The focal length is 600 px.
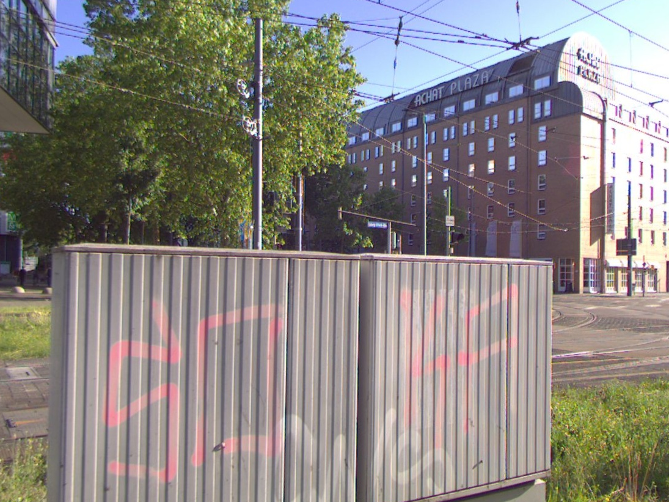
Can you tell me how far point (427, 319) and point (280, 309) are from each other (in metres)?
0.74

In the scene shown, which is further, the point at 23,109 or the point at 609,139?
the point at 609,139

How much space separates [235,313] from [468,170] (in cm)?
8052

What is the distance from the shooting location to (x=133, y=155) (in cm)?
2579

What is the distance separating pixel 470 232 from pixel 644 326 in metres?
55.1

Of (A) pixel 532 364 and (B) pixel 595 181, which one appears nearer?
(A) pixel 532 364

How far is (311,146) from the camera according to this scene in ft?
116

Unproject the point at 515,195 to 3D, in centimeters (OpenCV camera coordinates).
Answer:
(2206, -644, 7324)

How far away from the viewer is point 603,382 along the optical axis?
825 cm

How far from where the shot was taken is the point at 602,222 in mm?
69801

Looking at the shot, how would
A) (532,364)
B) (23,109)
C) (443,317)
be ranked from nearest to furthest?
(443,317) < (532,364) < (23,109)

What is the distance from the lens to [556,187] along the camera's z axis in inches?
2698

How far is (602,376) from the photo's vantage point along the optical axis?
8833 millimetres

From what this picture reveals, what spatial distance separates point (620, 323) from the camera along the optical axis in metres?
19.8

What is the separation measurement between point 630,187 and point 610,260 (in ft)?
33.8

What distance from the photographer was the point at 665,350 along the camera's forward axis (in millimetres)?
12676

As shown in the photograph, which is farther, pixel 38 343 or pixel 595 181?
pixel 595 181

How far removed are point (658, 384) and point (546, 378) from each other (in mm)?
1529

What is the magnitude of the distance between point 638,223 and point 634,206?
8.23 ft

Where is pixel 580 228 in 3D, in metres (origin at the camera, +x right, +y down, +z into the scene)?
(27.43, -2.36, 66.79)

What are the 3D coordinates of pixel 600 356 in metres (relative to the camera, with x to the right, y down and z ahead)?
(5.29, 2.01, 11.90)

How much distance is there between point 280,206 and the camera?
1496 inches

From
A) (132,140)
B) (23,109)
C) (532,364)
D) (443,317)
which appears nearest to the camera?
(443,317)
